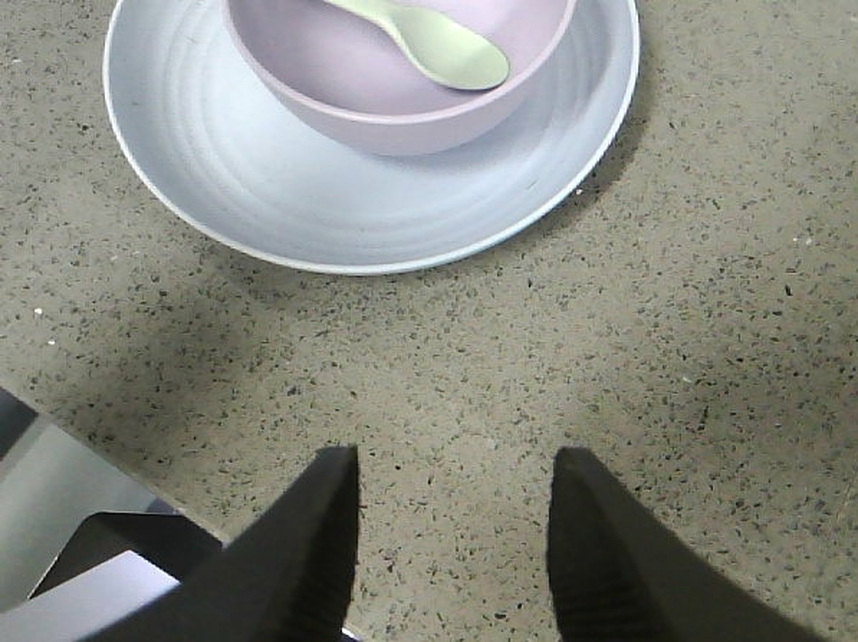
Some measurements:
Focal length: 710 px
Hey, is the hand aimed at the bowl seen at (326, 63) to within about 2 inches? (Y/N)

N.

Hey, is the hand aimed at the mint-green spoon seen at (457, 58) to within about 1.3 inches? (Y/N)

N.

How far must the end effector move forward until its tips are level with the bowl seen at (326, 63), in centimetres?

Roughly 23.6 centimetres ahead of the tips.

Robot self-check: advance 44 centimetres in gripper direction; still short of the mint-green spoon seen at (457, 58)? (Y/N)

N.

